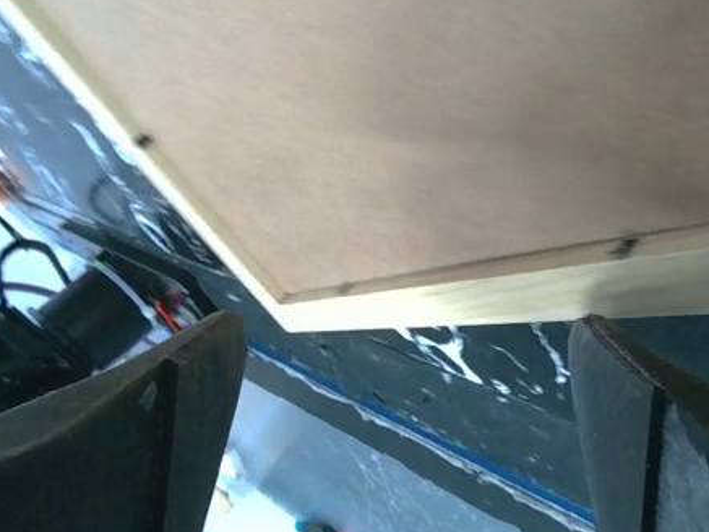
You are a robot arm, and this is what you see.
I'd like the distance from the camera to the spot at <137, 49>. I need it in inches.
The spot at <137, 49> is at a depth of 9.4 in.
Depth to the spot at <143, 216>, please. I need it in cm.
From the lens, the spot at <143, 216> is about 40.7 cm away.
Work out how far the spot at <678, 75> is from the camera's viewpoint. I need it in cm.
The distance from the camera to the spot at <678, 75> is 10.9 cm.
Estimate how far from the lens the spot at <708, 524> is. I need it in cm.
Measured from the camera, the spot at <708, 524> is 7.3 cm away.
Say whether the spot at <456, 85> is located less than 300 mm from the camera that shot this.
Yep
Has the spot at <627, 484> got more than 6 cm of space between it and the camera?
Yep
